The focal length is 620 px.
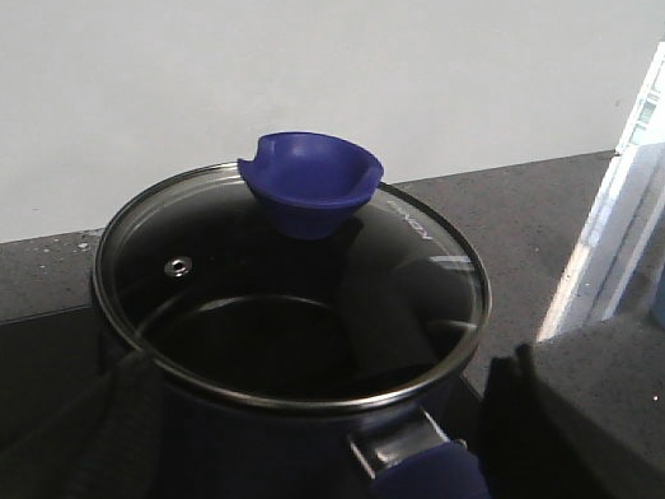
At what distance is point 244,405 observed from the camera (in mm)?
209

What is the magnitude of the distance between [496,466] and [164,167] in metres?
0.45

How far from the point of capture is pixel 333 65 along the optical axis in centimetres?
53.6

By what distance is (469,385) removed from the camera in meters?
0.43

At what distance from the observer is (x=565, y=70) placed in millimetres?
669

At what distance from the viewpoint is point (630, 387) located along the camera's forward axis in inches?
17.87

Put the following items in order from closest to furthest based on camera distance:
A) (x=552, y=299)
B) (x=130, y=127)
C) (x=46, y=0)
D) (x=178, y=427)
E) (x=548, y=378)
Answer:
(x=178, y=427), (x=46, y=0), (x=548, y=378), (x=130, y=127), (x=552, y=299)

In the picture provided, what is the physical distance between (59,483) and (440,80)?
575mm

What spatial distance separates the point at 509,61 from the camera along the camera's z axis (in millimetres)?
625

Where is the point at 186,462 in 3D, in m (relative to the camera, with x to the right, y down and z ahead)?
(-0.055, 0.080, 0.241)

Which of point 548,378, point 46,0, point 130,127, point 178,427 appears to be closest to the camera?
point 178,427

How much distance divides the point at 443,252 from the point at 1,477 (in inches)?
9.40

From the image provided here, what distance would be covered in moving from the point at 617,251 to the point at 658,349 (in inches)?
5.19

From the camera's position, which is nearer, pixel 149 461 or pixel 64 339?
pixel 149 461

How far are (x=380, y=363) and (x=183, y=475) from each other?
3.54 inches

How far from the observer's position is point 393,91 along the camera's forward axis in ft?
1.90

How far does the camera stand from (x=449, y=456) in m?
0.21

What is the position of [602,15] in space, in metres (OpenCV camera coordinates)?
(0.280, -0.243, 0.650)

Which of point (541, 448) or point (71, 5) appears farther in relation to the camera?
point (71, 5)

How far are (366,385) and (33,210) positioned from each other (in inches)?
14.58

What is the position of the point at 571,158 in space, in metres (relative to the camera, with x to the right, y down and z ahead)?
(0.280, -0.107, 0.737)

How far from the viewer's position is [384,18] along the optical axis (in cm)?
53.4
